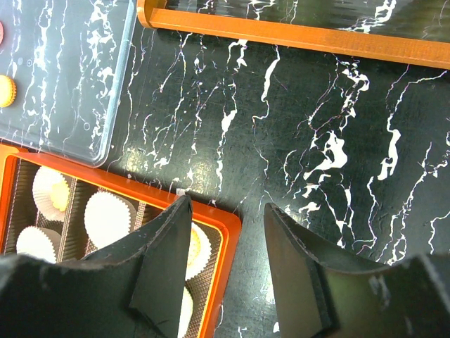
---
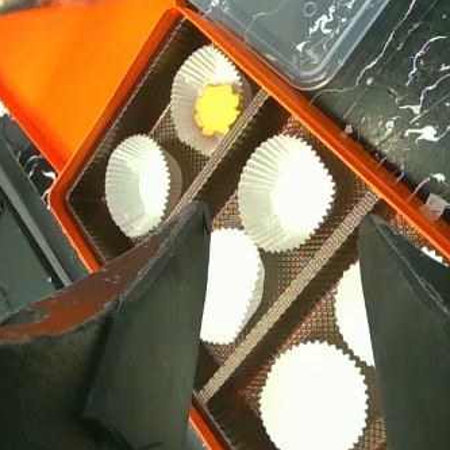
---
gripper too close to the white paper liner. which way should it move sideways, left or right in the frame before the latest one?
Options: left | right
right
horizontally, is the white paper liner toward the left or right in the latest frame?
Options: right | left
right
